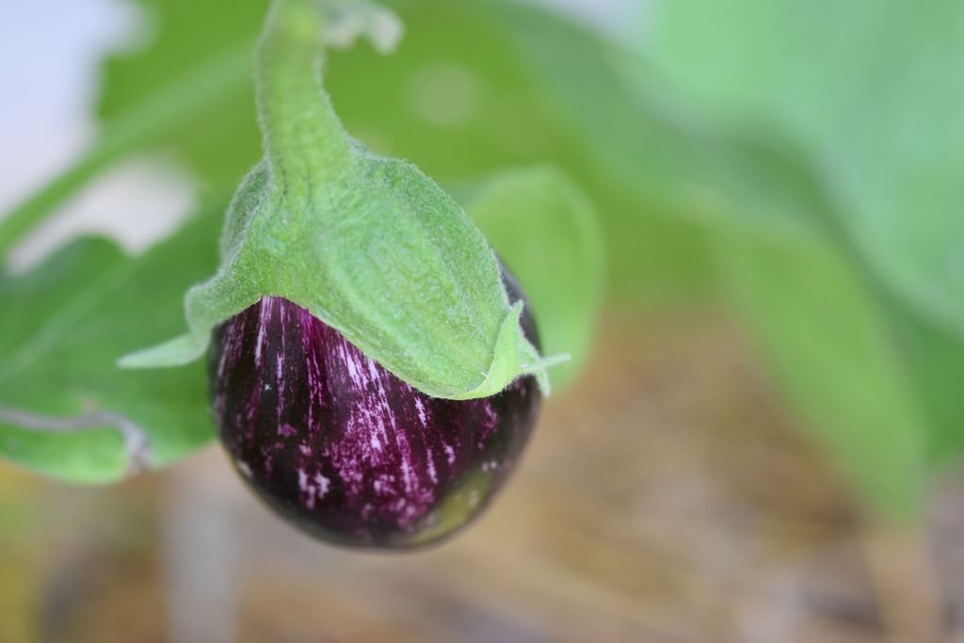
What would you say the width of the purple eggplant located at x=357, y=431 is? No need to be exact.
5 cm
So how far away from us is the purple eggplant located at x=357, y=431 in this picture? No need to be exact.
27 cm
